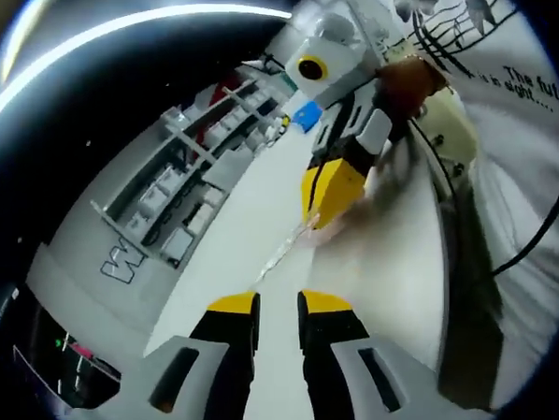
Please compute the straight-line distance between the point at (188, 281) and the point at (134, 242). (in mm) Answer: 1903 mm or so.
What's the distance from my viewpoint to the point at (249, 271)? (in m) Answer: 0.320 m, roughly.
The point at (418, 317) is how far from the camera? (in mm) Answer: 81 mm or so.
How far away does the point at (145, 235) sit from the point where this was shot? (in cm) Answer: Close to 221.9 cm.
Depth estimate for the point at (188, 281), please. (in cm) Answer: I'd say 74.9 cm.
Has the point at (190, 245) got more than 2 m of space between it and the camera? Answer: Yes.
